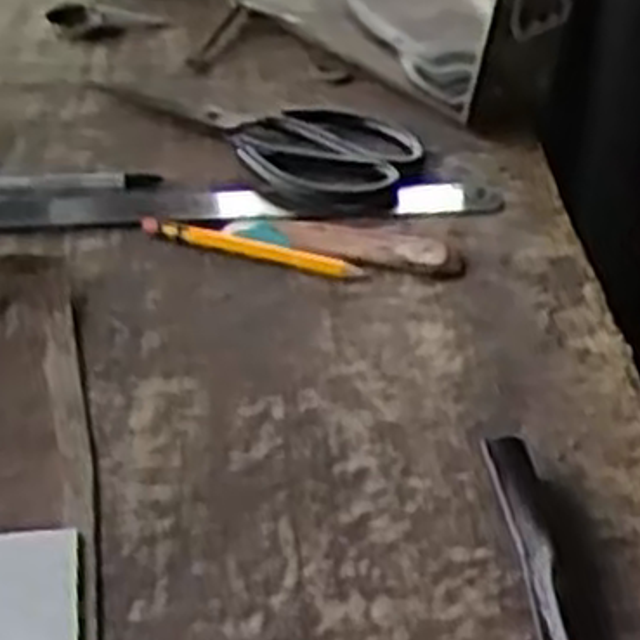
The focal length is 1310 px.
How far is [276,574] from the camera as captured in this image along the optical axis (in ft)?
1.745

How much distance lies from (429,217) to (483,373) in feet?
0.483

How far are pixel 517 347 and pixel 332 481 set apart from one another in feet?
0.441

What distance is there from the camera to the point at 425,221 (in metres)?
0.749

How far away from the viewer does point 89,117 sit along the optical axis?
0.838 metres

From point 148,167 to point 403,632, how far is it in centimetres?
38.5

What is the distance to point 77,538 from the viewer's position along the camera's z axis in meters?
0.534

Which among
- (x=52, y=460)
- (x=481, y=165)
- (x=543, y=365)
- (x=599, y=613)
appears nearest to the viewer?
(x=599, y=613)

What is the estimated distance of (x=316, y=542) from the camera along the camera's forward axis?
1.800ft

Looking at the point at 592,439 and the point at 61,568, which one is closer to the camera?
the point at 61,568

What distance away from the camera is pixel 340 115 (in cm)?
83.5

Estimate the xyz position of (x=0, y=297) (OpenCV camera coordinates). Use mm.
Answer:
(-156, -12, 653)

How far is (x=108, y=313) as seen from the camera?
667mm

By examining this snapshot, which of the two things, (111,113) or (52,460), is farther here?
(111,113)

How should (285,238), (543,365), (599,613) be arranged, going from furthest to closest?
1. (285,238)
2. (543,365)
3. (599,613)

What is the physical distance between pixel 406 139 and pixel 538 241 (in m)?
0.123

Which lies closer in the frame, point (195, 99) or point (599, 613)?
point (599, 613)

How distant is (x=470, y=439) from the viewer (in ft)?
1.964

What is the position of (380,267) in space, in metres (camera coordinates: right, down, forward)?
(0.033, -0.028, 0.702)

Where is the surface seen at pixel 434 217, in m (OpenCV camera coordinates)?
(0.066, -0.059, 0.754)

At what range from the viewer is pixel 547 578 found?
1.700ft

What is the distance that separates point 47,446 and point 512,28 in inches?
15.68

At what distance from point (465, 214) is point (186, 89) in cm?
21.9
